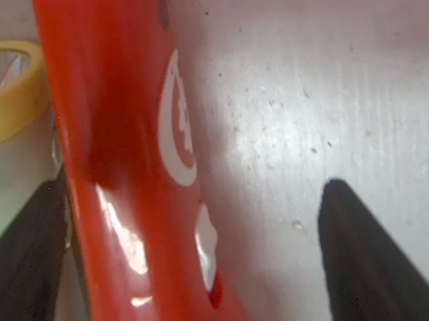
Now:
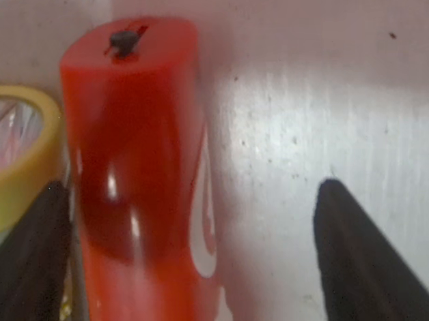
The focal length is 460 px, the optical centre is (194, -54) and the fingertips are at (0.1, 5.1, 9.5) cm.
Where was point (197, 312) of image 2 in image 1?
[177, 223]
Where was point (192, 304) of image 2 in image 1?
[171, 215]
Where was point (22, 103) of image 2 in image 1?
[13, 53]
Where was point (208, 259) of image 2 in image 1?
[184, 170]
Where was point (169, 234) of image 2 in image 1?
[143, 144]
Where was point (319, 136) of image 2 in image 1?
[289, 61]
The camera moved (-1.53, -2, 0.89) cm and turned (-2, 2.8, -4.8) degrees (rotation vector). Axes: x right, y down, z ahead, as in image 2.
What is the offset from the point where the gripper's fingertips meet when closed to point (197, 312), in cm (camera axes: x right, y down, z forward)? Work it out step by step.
Match in image 1: (177, 223)
Lens distortion: small
Without the rotation = (177, 223) rotated by (2, -2.8, 4.8) degrees = (133, 199)
Shift in y = 199 − 312 = -113 px
Pixels from centre = 199 − (-54) = 253 px
Depth = (focal length × move down − pixels from centre × move ahead) / shift = (460 × (-2) − 253 × 0.89) / (-113) = (-920 − 225.17) / (-113) = -1145.17 / (-113) = 10.1 cm
Right of the camera ≈ 0.1 cm
Down from the camera ≈ 7.5 cm
From the fingertips = (right, down, depth) − fingertips = (0.1, 7.5, 10.1) − (0.1, 5.1, 9.5) = (0.0, 2.4, 0.6) cm
Between the fingers? no
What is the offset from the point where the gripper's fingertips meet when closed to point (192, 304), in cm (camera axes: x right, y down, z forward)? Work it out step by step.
Match in image 1: (171, 215)
Lens distortion: small
Without the rotation = (171, 215) rotated by (2, -2.8, 4.8) degrees = (128, 191)
Shift in y = 191 − 304 = -113 px
Pixels from centre = 191 − (-54) = 245 px
Depth = (focal length × move down − pixels from centre × move ahead) / shift = (460 × (-2) − 245 × 0.89) / (-113) = (-920 − 218.05) / (-113) = -1138.05 / (-113) = 10.1 cm
Right of the camera ≈ 0.0 cm
Down from the camera ≈ 7.4 cm
From the fingertips = (right, down, depth) − fingertips = (0.0, 7.4, 10.1) − (0.1, 5.1, 9.5) = (-0.1, 2.3, 0.6) cm
Between the fingers? no
